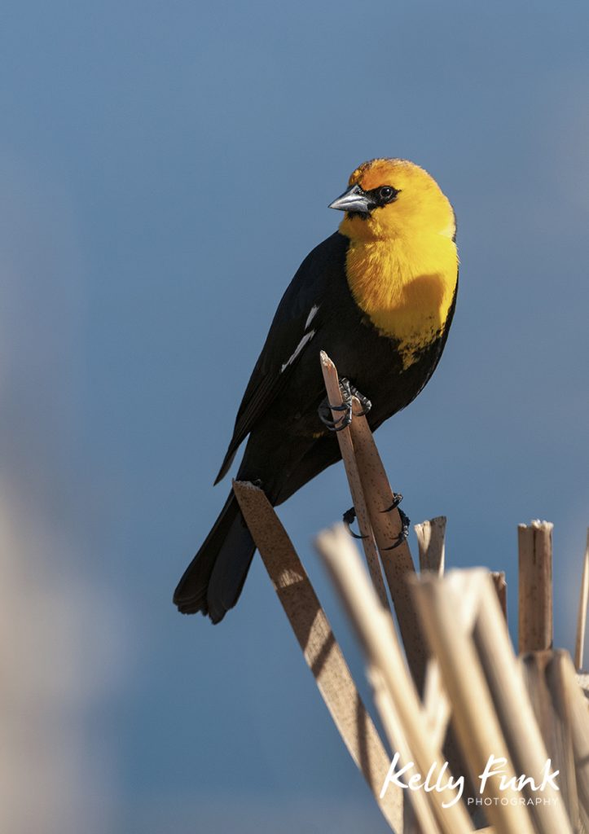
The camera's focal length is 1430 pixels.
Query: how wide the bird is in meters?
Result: 0.082 metres
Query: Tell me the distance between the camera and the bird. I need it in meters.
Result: 0.708 metres
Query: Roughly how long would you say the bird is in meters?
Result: 0.252 metres
